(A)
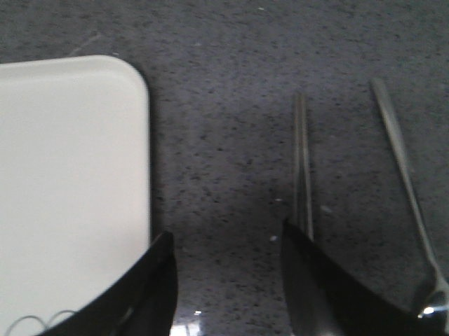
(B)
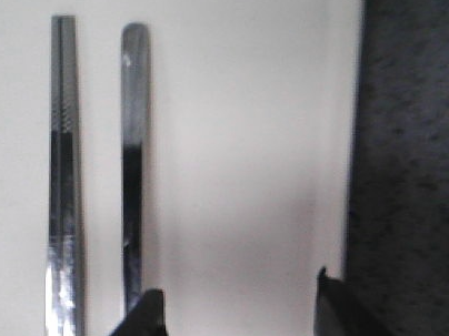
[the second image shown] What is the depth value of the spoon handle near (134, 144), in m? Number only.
0.188
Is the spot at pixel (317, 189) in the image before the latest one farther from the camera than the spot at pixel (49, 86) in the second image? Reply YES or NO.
YES
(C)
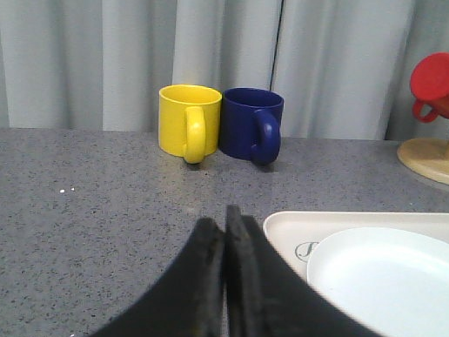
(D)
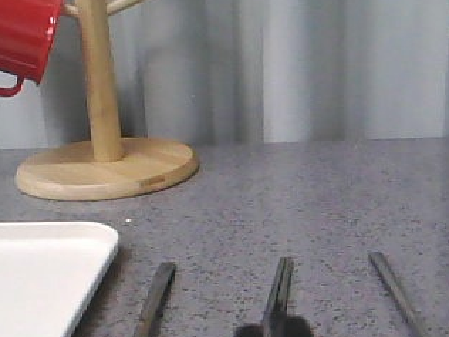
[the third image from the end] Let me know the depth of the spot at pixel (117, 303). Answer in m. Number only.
0.188
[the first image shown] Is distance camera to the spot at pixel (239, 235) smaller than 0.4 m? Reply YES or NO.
YES
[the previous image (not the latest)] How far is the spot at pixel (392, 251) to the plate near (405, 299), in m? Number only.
0.060
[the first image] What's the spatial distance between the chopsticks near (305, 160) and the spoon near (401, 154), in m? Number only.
0.062
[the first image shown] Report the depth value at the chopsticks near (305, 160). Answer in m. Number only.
0.226
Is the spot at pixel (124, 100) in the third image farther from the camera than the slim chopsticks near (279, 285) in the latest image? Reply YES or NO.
YES
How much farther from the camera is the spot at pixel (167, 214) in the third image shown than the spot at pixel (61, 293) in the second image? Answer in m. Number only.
0.279
